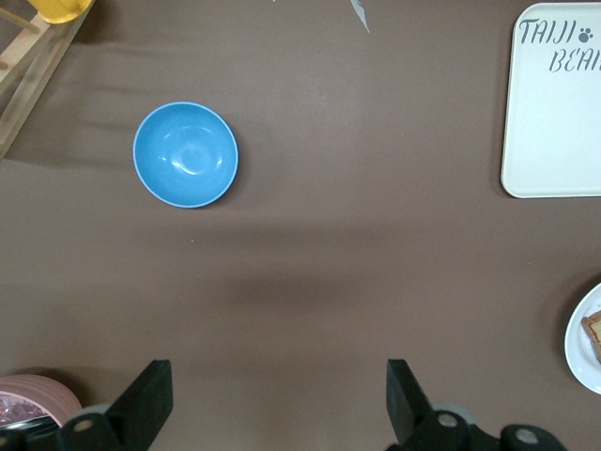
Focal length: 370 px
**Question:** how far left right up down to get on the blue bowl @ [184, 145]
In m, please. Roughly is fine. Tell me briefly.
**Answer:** The offset is 0.15 m to the left and 0.15 m up.

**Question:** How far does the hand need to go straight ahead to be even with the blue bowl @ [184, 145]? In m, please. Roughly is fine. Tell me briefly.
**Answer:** Roughly 0.35 m ahead of the tips.

